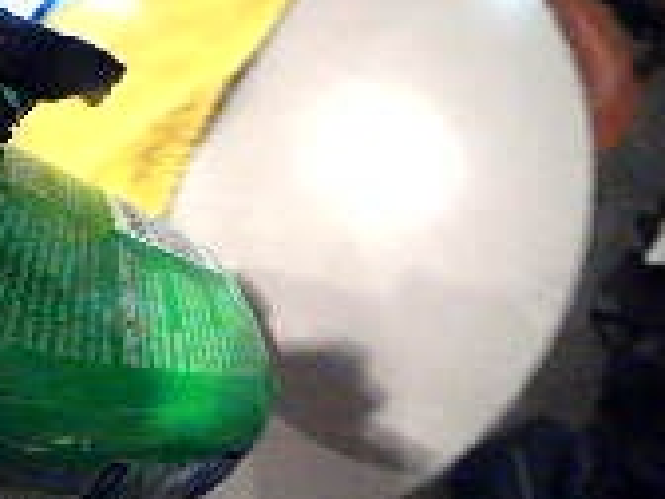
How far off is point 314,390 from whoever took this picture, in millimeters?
164 millimeters
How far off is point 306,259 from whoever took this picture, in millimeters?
167 millimeters
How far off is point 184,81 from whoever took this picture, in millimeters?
166 millimeters
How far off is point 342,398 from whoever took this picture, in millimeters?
163 millimeters
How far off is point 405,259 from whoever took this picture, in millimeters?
164 millimeters
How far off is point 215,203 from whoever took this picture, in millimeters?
171 millimeters
